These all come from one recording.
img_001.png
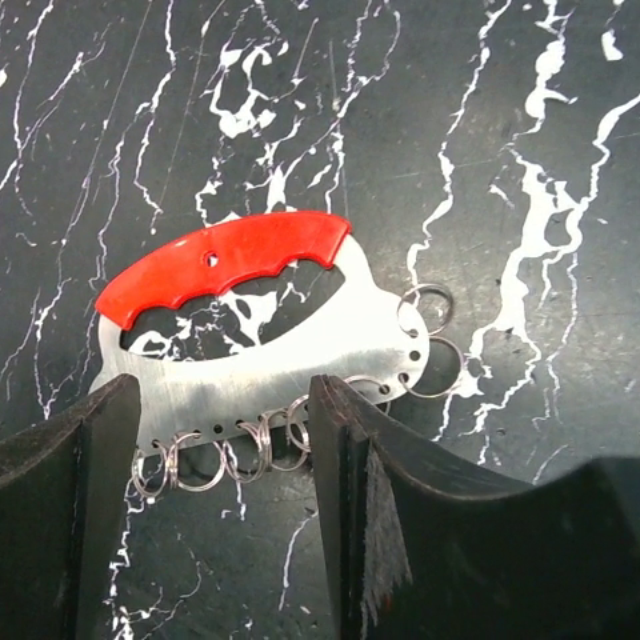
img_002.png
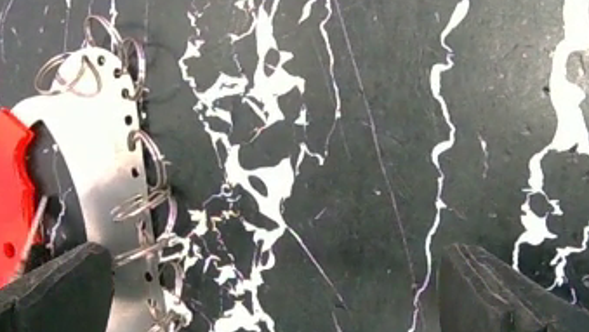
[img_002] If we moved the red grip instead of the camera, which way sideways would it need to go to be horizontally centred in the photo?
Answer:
right
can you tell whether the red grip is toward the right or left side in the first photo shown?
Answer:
left
